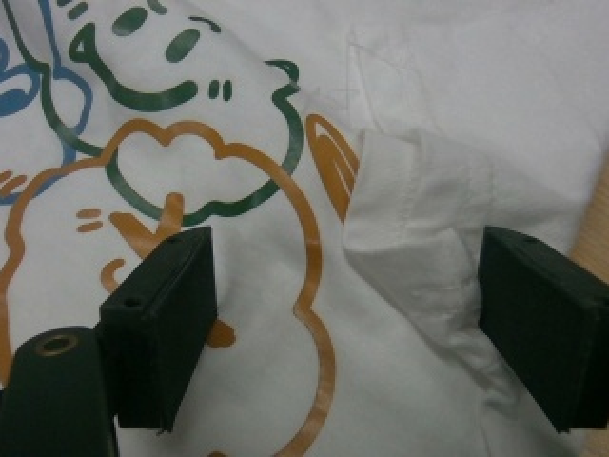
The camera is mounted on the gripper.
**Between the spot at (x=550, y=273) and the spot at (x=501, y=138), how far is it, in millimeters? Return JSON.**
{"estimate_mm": 68}

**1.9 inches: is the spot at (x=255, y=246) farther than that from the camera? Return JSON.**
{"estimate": true}

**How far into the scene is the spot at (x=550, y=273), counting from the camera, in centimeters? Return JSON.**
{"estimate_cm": 7.4}

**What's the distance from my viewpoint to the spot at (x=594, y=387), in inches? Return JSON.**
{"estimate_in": 2.6}

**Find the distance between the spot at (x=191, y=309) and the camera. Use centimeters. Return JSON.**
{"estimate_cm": 8.2}

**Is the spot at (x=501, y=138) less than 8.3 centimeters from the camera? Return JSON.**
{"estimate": false}

